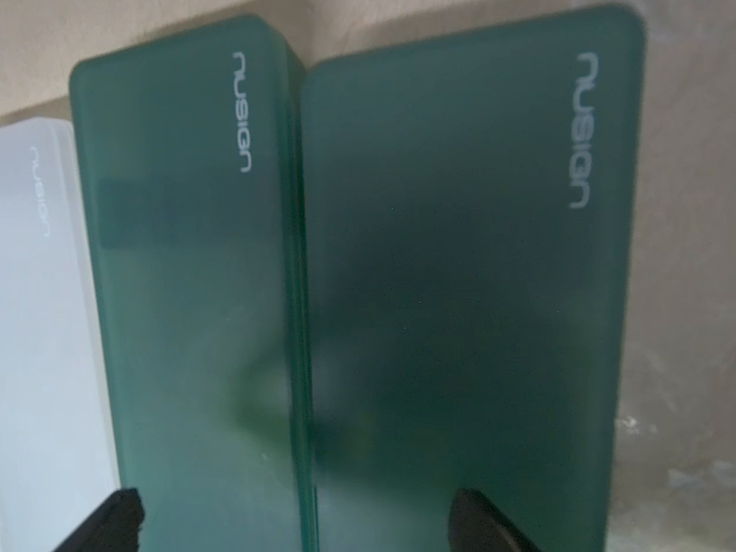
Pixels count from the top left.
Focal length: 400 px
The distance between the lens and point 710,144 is 11 cm.
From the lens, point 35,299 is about 14 cm away.
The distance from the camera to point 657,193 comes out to 11 cm.
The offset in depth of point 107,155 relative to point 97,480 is -4 cm.
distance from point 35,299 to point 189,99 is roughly 10 cm
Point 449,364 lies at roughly 10 cm from the camera.
